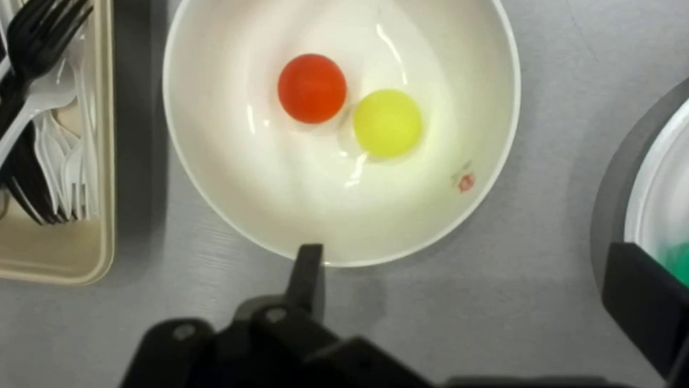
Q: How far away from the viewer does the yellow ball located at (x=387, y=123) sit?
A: about 29.2cm
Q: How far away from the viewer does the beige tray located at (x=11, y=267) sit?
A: about 32.9cm
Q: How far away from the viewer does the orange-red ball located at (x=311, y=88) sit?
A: about 29.1cm
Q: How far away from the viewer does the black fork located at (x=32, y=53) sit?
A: about 31.0cm
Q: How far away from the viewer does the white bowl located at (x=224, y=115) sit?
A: about 30.8cm
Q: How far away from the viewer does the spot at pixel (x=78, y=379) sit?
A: about 39.7cm
